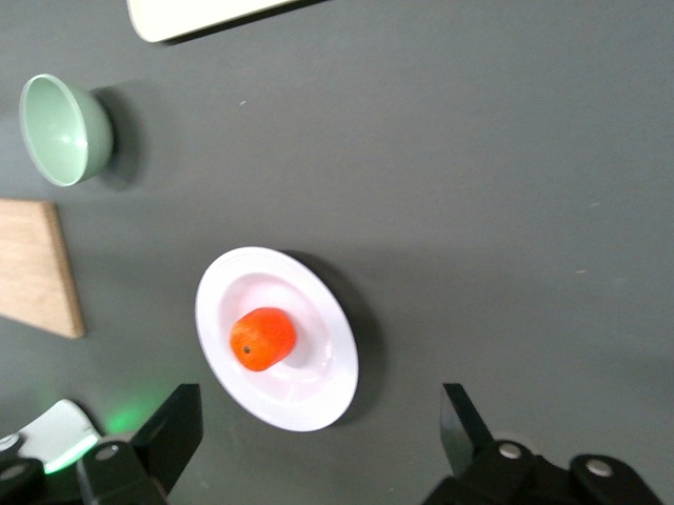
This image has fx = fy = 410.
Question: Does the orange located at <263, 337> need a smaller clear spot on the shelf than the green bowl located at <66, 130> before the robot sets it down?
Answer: Yes

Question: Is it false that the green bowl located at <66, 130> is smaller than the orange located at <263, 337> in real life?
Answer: Yes

